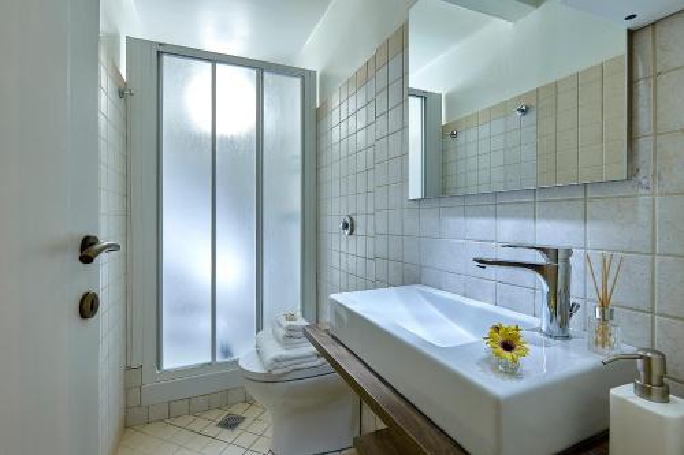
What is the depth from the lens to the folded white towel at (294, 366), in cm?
161.8
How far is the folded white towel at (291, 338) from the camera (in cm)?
171.3
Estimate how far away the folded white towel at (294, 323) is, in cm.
172.4
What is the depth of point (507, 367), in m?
0.601
